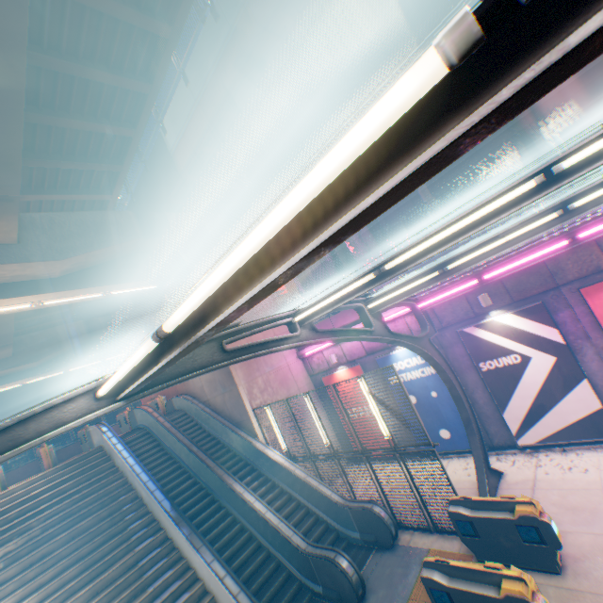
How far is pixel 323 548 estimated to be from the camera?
8.23 m

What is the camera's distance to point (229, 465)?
1277 centimetres

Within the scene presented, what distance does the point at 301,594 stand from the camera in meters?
8.47

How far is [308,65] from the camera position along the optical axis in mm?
10922

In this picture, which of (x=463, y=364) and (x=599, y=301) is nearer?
(x=599, y=301)

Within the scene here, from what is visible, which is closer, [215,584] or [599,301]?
[215,584]

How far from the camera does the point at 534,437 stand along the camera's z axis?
995 cm

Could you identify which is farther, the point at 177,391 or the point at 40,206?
the point at 177,391

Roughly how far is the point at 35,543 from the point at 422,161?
1407 centimetres

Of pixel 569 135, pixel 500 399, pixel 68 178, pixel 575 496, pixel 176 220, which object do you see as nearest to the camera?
pixel 575 496

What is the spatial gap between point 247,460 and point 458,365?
9.46 metres

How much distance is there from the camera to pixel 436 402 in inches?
468

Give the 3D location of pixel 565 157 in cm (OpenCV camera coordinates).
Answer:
(301, -164, 343)

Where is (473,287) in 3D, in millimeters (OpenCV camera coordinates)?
(5440, -432, 9539)

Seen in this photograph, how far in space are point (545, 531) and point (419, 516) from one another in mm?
4159

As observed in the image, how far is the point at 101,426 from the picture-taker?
13.4 metres

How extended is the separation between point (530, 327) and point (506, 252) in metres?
2.46

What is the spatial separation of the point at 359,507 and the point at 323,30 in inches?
610

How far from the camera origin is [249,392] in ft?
44.7

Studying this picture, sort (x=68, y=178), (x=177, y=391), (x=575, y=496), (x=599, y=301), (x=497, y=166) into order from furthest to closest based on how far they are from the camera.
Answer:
1. (x=497, y=166)
2. (x=177, y=391)
3. (x=68, y=178)
4. (x=599, y=301)
5. (x=575, y=496)

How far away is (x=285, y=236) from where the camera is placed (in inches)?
61.6

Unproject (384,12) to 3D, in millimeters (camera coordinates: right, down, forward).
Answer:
(2748, -9518, 9938)

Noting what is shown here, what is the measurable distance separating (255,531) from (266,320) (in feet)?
26.7
